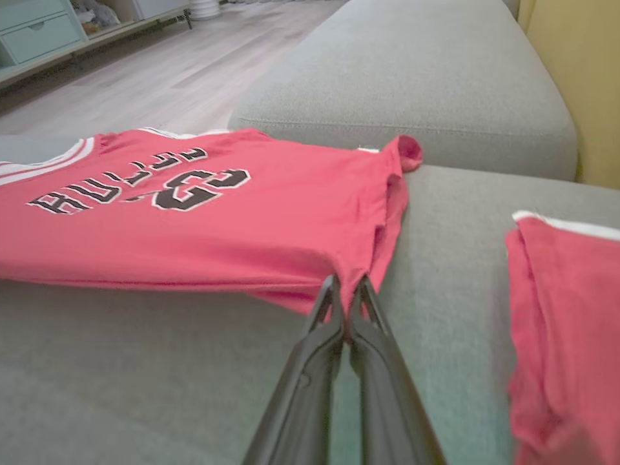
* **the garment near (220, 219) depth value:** 8.9 in.
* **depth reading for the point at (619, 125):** 13.8 in.
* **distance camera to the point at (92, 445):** 5.9 in.
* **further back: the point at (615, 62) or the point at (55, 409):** The point at (615, 62).
